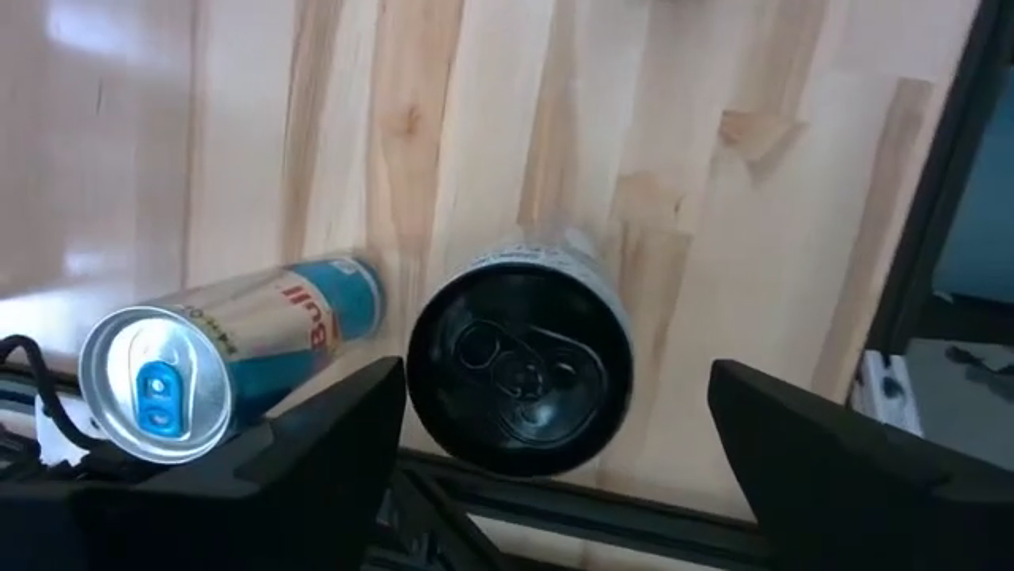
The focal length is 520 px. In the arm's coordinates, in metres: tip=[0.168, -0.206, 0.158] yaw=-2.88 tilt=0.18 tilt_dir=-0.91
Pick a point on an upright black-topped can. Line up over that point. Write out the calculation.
Upright black-topped can: pixel (522, 376)
Spot straight below the gripper: (558, 367)
Offset right in the image ~ -0.009 m
Offset up in the image ~ -0.002 m
Image right, in the arm's axes = (cos(yaw), sin(yaw)) = (cos(-2.88), sin(-2.88)) = (-0.966, -0.259)
Image up, in the arm's axes = (-sin(yaw), cos(yaw)) = (0.259, -0.966)
Move = offset right * image right + offset up * image up = -0.009 * (-0.966, -0.259) + (-0.002) * (0.259, -0.966) = (0.008, 0.004) m
New position = tip + move = (0.168, -0.206) + (0.008, 0.004) = (0.176, -0.202) m
Distance to move = sqrt(0.008**2 + 0.004**2) = 0.009 m
Lined up before moving (within 0.02 m)? 0.009 < 0.02, so yes
